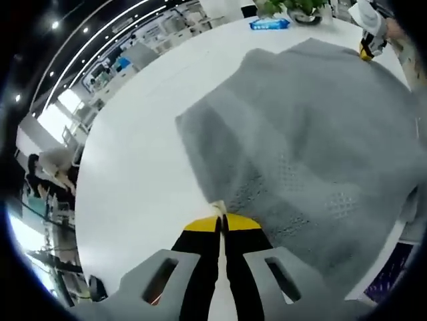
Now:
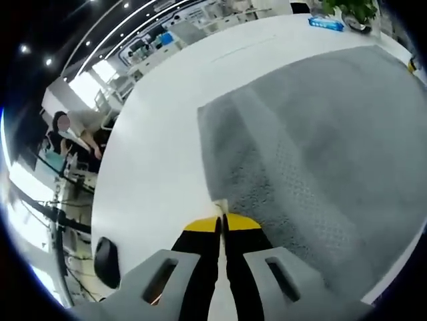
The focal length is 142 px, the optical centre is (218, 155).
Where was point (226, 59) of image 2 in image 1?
[157, 94]
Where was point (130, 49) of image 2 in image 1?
[92, 76]
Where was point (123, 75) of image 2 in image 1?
[86, 105]
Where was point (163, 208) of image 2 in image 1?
[118, 251]
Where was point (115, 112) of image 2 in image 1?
[82, 146]
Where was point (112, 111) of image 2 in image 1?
[80, 146]
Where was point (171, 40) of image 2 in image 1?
[128, 63]
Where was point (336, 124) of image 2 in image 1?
[241, 168]
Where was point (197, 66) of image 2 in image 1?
[136, 104]
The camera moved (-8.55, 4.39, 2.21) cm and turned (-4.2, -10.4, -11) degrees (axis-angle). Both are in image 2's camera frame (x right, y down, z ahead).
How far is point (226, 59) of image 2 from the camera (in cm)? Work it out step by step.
In image 1: (157, 94)
Lens distortion: too large to triangulate
Depth by eye ≈ 31.1 cm
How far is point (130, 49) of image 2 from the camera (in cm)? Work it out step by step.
In image 1: (92, 76)
Lens distortion: too large to triangulate
Depth by eye ≈ 331.9 cm
